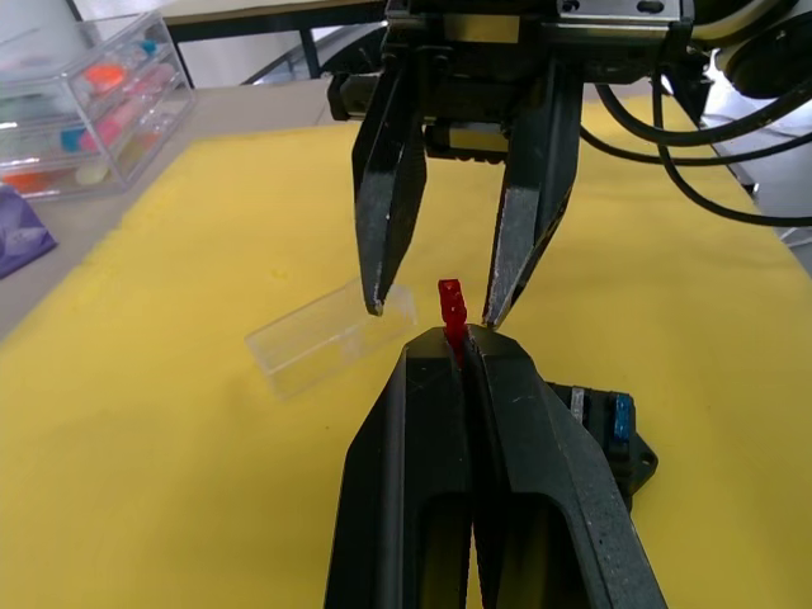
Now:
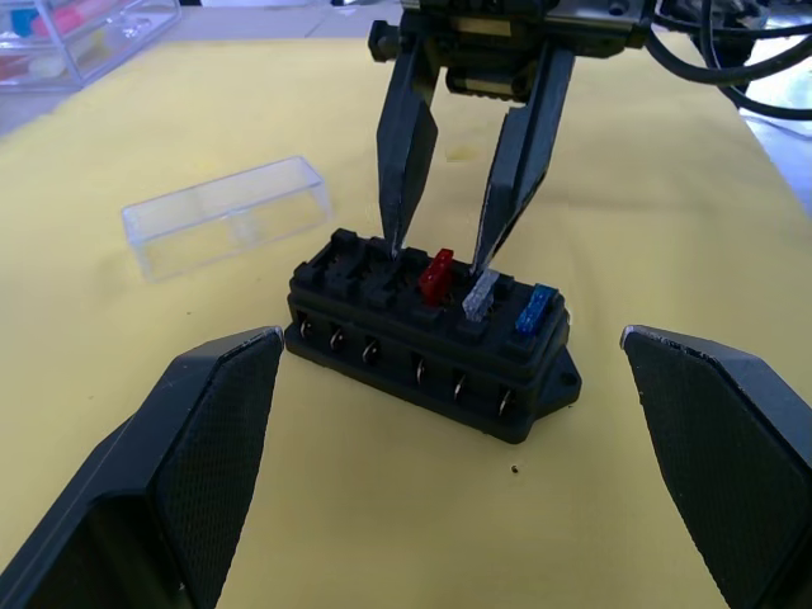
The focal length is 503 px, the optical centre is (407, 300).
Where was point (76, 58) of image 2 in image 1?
[118, 162]
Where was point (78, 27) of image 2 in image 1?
[118, 135]
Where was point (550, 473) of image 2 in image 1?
[655, 539]
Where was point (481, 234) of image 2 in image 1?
moved
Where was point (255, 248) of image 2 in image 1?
[361, 359]
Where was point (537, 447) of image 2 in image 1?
[639, 518]
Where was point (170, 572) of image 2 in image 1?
on the gripper
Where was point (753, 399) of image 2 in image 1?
on the gripper
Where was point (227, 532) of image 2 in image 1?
on the gripper
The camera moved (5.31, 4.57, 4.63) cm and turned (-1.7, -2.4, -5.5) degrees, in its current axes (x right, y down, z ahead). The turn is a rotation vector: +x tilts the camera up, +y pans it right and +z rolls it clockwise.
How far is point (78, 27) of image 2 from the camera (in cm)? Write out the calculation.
In image 1: (118, 135)
Lens distortion: small
Corrected for the turn = (118, 135) rotated by (1.7, 2.4, 5.5) degrees = (160, 96)
Shift in x = 160 - 78 = 82 px
Pixels from centre = 160 - 407 = -247 px
Depth = (focal length × move right - pixels from centre × move ahead) / shift = (503 × 5.31 - (-247) × 4.63) / 82 = (2670.93 - (-1143.61)) / 82 = 3814.54 / 82 = 46.5 cm
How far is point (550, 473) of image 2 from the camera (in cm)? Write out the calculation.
In image 1: (655, 539)
Lens distortion: small
Corrected for the turn = (655, 539) rotated by (1.7, 2.4, 5.5) degrees = (654, 549)
Shift in x = 654 - 550 = 104 px
Pixels from centre = 654 - 407 = 247 px
Depth = (focal length × move right - pixels from centre × move ahead) / shift = (503 × 5.31 - 247 × 4.63) / 104 = (2670.93 - 1143.61) / 104 = 1527.32 / 104 = 14.7 cm
